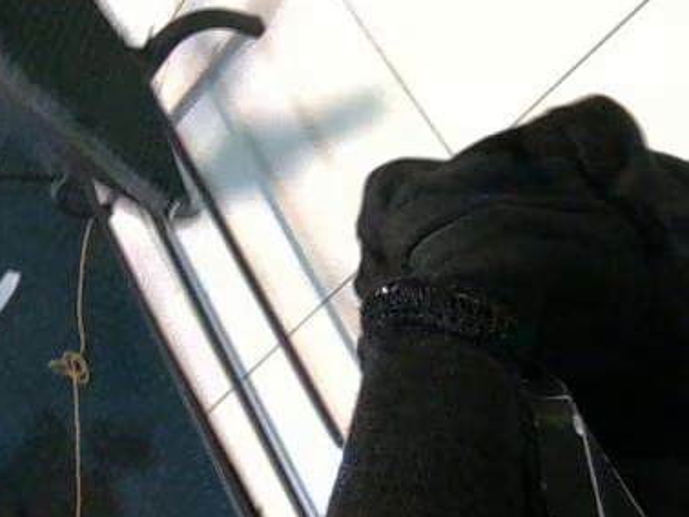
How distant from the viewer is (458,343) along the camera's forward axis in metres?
0.092

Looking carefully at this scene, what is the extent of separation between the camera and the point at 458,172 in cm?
13.8

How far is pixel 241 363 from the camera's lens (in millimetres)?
1160

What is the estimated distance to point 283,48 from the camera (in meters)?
1.104

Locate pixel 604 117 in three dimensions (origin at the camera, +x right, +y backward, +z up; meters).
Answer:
(0.055, -0.151, 0.030)

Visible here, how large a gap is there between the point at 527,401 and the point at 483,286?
2.1cm

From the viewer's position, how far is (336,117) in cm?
104.4

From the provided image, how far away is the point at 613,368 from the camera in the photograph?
0.125 m

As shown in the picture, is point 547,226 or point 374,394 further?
point 547,226

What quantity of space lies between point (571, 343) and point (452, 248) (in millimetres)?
25

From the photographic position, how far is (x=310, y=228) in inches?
42.48

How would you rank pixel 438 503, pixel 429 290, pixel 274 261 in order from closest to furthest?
pixel 438 503
pixel 429 290
pixel 274 261

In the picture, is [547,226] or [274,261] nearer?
[547,226]

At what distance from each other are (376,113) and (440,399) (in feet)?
3.086

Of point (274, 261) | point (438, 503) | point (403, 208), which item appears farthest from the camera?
point (274, 261)

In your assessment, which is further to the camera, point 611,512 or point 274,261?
point 274,261

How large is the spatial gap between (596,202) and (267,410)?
3.412ft

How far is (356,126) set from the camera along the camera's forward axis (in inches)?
40.26

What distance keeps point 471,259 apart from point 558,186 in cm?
3.7

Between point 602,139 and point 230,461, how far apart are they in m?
1.119

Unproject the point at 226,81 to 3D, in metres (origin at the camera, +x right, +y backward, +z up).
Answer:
(-0.178, -1.176, 0.275)

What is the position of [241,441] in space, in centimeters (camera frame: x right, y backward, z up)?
(-15.9, -116.7, -28.6)

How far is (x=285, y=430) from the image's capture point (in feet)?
3.650
